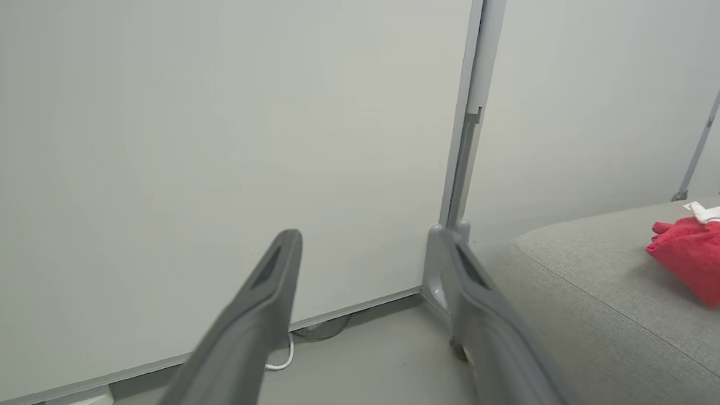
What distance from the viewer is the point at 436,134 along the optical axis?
2.306 ft

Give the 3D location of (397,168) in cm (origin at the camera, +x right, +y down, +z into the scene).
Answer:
(7.4, -6.7, 69.1)

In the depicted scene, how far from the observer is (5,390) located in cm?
52.4

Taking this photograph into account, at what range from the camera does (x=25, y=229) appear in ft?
1.539

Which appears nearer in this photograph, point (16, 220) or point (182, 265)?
point (16, 220)

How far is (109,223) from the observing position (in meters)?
0.511

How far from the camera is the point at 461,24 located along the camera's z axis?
635mm

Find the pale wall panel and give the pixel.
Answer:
[172, 145]

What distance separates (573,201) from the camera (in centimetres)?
99.2

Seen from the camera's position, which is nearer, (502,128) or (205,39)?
(205,39)

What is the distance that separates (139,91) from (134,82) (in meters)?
0.011

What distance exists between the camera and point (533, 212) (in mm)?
928

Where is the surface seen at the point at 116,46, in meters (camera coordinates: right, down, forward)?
(-0.297, -0.191, 0.446)

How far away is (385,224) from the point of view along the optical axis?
2.392ft

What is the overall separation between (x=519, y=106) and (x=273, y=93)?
1.748ft

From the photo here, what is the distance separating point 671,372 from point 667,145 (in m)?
1.127

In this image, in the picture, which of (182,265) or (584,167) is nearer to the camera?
(182,265)

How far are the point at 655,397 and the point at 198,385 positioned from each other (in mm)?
445
